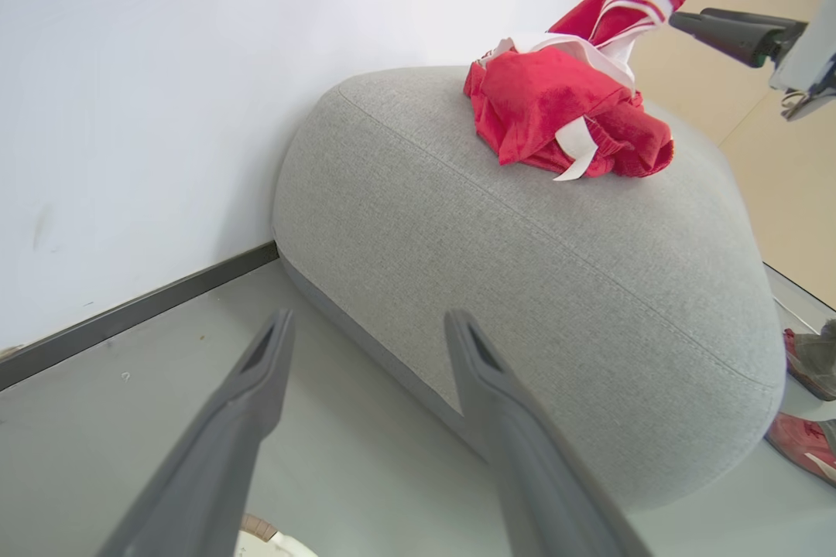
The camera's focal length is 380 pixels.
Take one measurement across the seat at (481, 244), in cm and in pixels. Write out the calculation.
Physical size ≈ 51.9 cm
Edge pixels: (281, 165), (784, 364)
Apparent size = √((784 − 281)² + (364 − 165)²) = 541 px
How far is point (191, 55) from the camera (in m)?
0.327
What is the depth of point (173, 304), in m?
0.507
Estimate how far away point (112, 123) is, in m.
0.313
